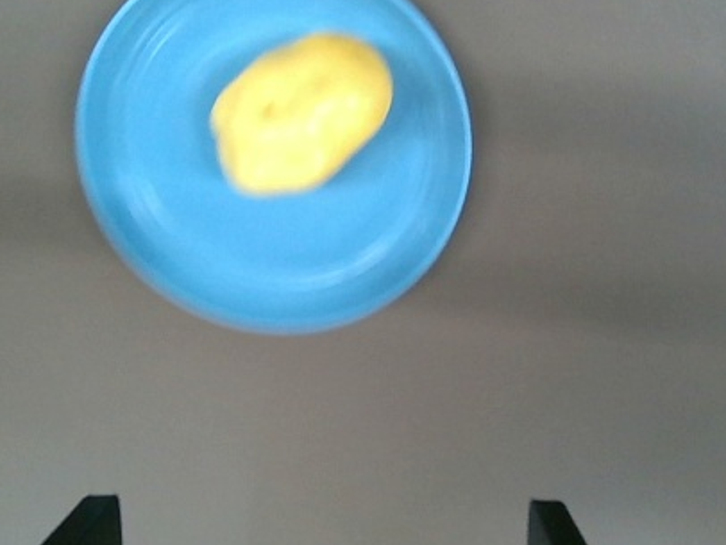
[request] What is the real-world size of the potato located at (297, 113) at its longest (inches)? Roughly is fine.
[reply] Best guess, 4 in.
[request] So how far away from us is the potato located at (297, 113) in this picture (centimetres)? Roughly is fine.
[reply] Roughly 31 cm.
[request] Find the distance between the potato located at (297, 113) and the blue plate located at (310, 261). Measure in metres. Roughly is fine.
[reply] About 0.10 m, straight-line.
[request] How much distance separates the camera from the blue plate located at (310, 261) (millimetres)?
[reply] The depth is 390 mm.
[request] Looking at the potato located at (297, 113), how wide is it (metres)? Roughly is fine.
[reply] 0.06 m
